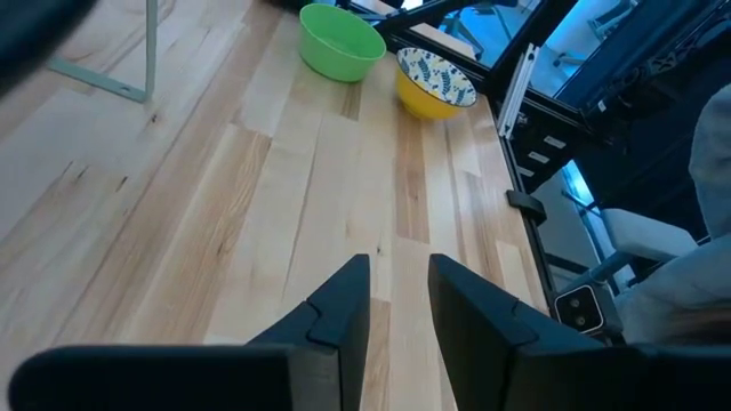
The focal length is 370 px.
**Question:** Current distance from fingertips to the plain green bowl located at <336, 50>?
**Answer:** 398 mm.

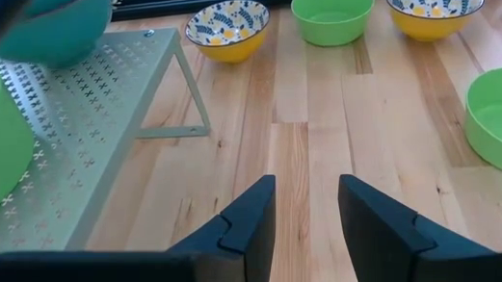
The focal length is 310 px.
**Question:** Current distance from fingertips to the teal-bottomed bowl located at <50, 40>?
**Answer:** 219 mm.

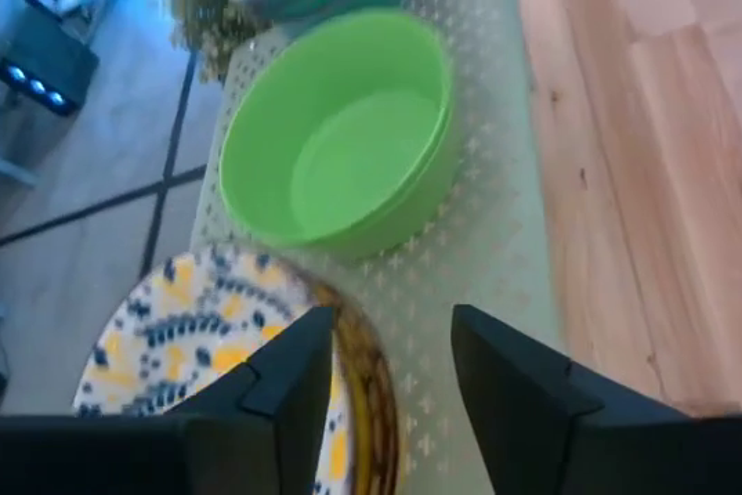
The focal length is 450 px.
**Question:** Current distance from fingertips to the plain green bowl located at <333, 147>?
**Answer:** 157 mm.

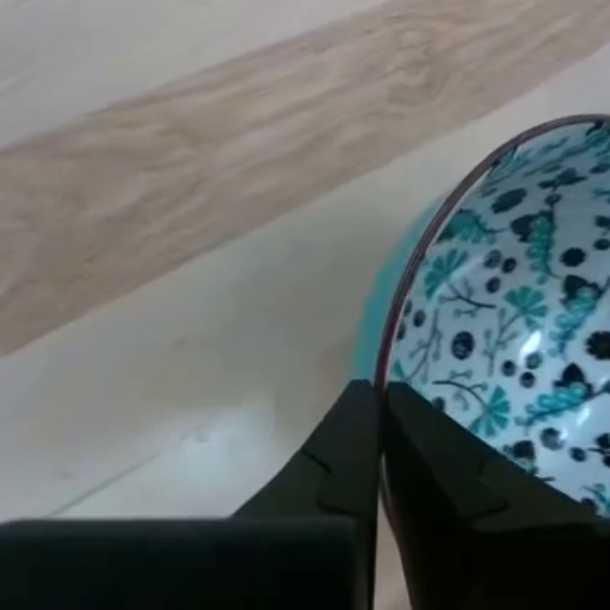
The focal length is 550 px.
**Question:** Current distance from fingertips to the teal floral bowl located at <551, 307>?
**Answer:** 92 mm.

